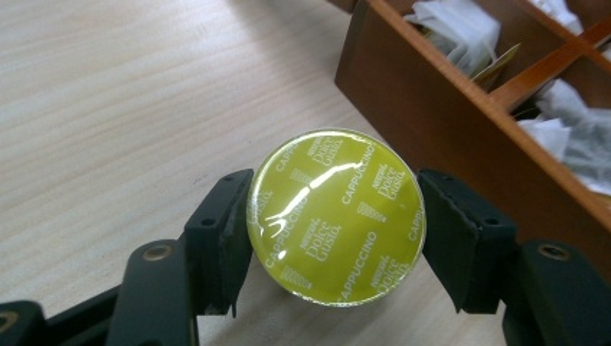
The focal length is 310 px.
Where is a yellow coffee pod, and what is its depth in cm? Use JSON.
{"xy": [337, 219], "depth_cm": 8.3}
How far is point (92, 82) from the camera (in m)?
0.149
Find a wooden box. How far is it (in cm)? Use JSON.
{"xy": [444, 121], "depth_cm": 11.9}
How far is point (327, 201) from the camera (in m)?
0.084
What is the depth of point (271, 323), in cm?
11.4
